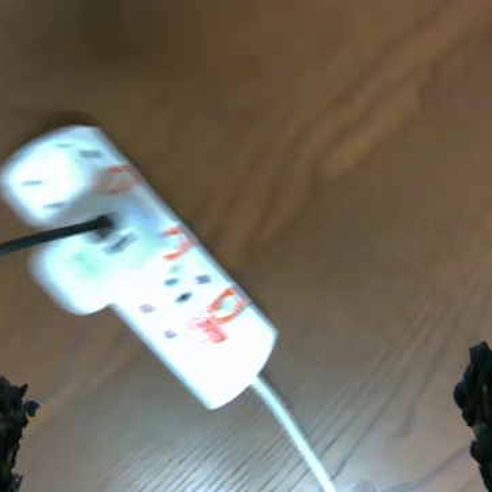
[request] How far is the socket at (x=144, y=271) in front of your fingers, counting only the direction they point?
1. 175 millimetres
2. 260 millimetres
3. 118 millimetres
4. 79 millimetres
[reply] 1.
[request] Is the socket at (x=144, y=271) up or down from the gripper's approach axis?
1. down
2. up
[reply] 1.
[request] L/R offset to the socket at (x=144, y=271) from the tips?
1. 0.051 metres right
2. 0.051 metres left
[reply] 2.
